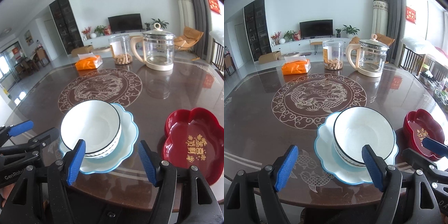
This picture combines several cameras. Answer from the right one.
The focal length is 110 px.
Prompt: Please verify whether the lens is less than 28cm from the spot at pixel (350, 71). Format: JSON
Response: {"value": false}

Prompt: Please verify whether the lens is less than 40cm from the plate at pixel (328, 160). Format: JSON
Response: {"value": true}

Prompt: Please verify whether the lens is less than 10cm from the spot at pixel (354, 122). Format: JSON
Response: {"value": false}

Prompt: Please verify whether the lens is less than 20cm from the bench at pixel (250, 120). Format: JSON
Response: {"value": false}

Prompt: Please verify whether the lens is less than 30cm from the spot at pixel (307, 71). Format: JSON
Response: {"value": false}

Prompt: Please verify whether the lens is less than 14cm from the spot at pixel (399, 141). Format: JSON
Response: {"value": false}

